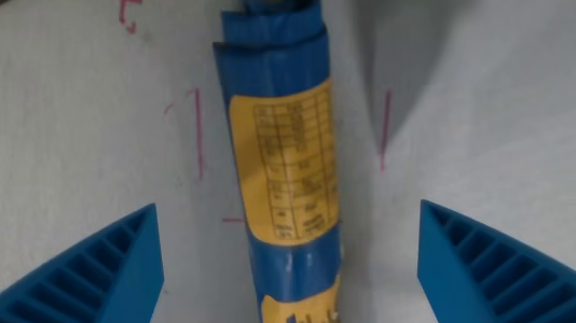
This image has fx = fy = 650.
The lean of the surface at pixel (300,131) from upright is 72 degrees.
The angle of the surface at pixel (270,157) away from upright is 66 degrees.
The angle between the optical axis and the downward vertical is 21 degrees.
